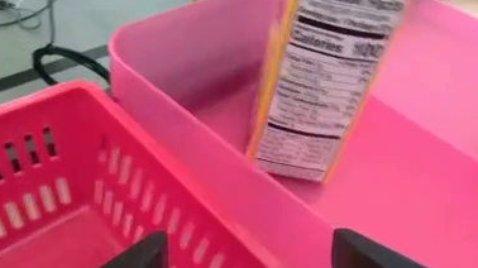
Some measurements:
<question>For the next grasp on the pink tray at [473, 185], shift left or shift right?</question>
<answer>Right</answer>
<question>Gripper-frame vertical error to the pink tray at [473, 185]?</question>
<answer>3.2 cm down</answer>
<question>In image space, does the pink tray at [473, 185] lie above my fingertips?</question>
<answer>Yes</answer>
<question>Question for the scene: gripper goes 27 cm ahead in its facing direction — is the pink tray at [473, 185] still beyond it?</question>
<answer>No</answer>
